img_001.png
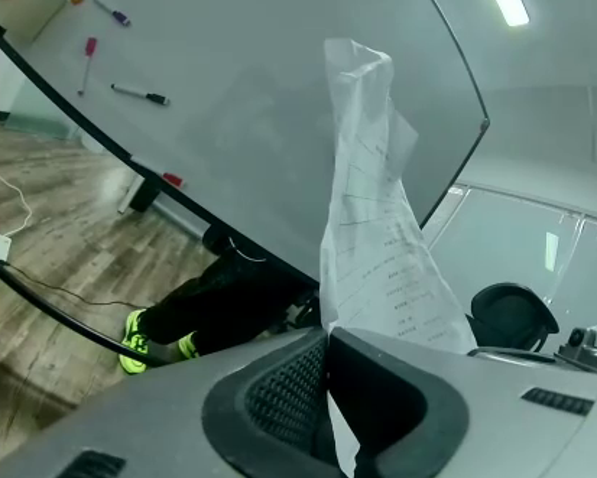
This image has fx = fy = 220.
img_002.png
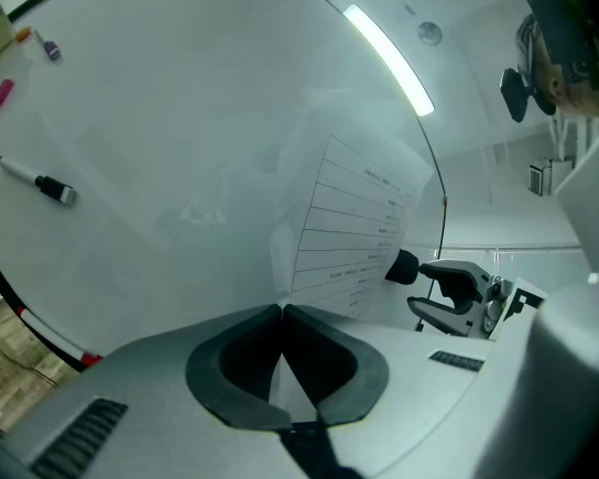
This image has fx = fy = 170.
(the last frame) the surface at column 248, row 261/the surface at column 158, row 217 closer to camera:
the surface at column 158, row 217
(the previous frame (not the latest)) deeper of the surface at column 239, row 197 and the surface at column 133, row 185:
the surface at column 133, row 185
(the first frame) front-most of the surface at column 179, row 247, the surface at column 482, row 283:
the surface at column 482, row 283
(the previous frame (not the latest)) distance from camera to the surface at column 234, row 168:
441 millimeters
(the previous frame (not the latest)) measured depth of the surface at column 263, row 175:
464 millimeters
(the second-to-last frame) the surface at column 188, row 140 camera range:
391 millimeters
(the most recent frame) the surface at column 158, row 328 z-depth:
104 millimeters
